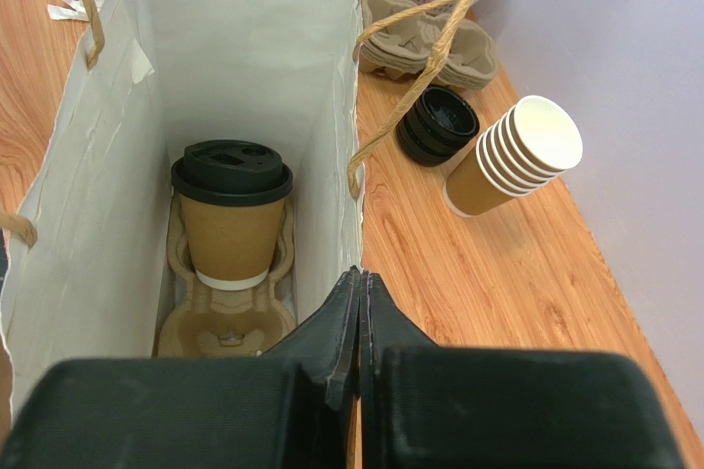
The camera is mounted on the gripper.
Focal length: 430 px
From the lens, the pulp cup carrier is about 34.6 cm away.
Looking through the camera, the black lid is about 28.5 cm away.
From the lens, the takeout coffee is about 30.5 cm away.
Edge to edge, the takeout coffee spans 7.1 cm.
